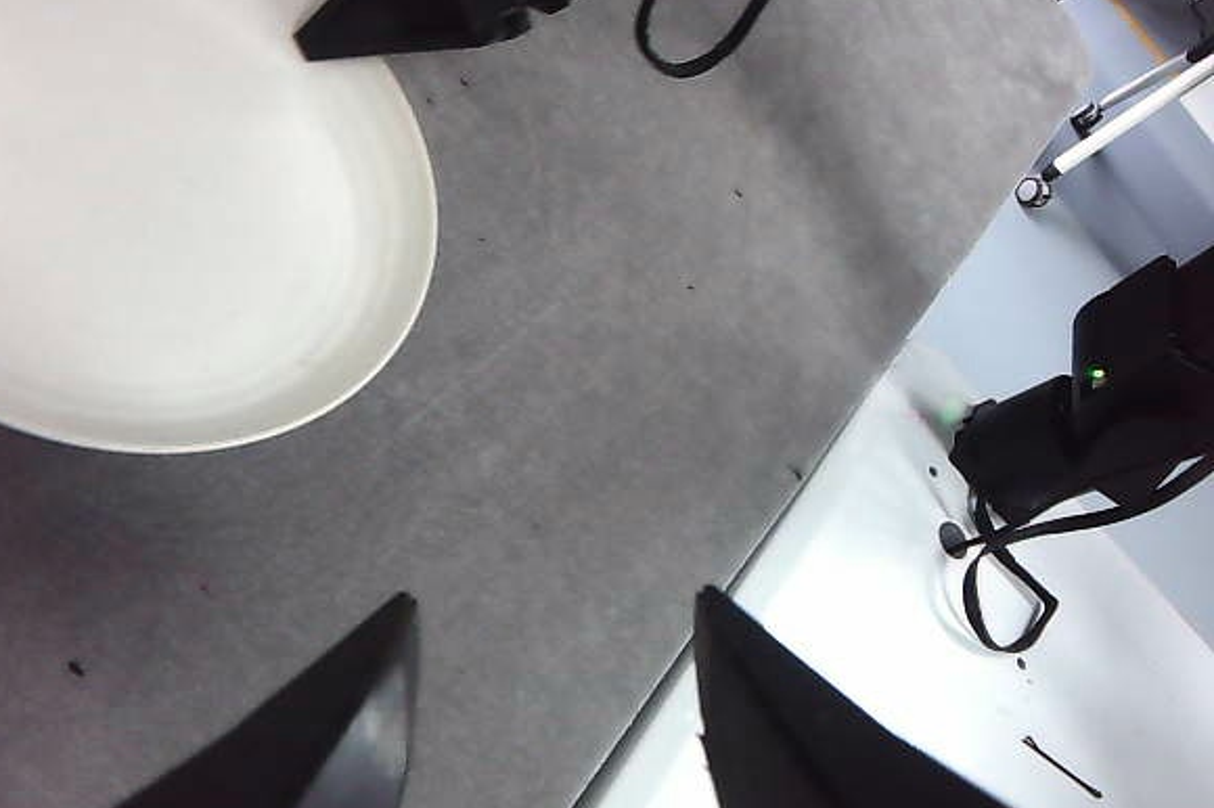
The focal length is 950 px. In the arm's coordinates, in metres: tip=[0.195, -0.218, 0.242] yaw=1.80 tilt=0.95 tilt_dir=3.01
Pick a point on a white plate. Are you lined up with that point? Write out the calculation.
White plate: pixel (160, 227)
Going straight down, the gripper lands at: (255, 802)
Gap right in the picture: about -0.064 m
Gap up in the picture: about 0.167 m
Picture right, in the arm's axes = (cos(yaw), sin(yaw)) = (cos(1.80), sin(1.80)) = (-0.227, 0.974)
Picture up, in the arm's axes = (-sin(yaw), cos(yaw)) = (-0.974, -0.227)
Move = gap right * picture right + gap up * picture up = -0.064 * (-0.227, 0.974) + 0.167 * (-0.974, -0.227) = (-0.148, -0.100) m
New position = tip + move = (0.195, -0.218) + (-0.148, -0.100) = (0.047, -0.318) m
Length of the move = sqrt((-0.148)^2 + (-0.100)^2) = 0.179 m
Lined up (within 0.02 m)? 0.179 >= 0.02, so no
